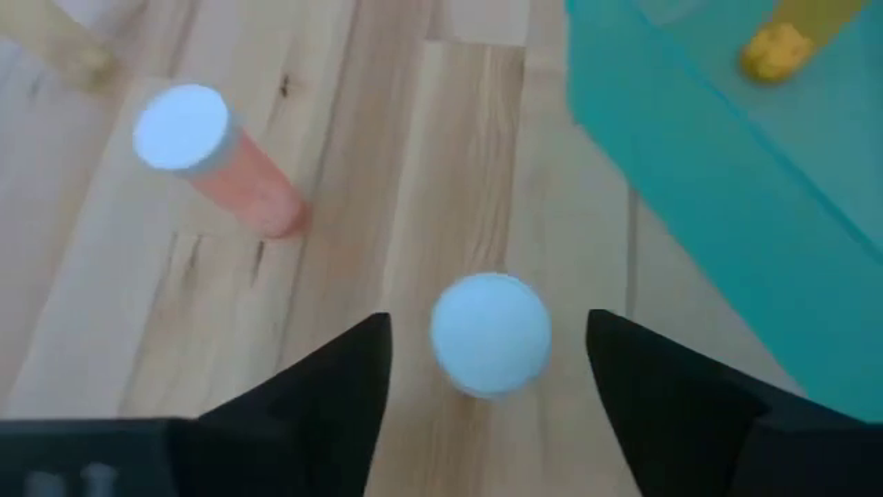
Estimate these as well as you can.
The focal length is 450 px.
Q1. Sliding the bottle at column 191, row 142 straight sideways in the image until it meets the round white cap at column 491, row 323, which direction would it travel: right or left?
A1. right

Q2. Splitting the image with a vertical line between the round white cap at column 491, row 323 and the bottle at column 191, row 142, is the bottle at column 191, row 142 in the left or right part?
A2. left

